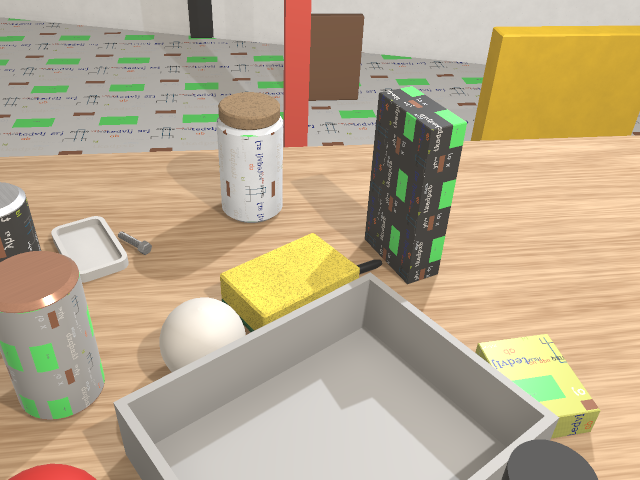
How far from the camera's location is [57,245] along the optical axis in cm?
65.7

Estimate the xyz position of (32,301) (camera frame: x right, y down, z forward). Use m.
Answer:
(-0.194, 0.041, 0.428)

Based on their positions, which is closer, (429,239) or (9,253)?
(9,253)

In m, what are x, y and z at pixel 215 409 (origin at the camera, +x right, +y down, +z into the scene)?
(-0.083, 0.135, 0.507)

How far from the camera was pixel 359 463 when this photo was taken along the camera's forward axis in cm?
47.3

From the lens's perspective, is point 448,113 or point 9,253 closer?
point 9,253

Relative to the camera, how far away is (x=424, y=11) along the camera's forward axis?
10.608 ft

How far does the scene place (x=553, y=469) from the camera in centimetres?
21.4

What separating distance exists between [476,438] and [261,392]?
175 millimetres

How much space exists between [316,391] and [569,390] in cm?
20.2

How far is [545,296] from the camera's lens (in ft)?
2.09

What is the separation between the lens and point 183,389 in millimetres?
470

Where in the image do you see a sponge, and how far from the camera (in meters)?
(285, 280), 0.586 meters

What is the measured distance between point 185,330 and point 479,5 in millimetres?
3087

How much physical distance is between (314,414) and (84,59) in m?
3.11

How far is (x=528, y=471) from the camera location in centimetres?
21.3

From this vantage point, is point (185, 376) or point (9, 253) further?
point (9, 253)

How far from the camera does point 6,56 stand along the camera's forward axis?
10.432 feet

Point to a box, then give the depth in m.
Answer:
[412,181], 0.587 m
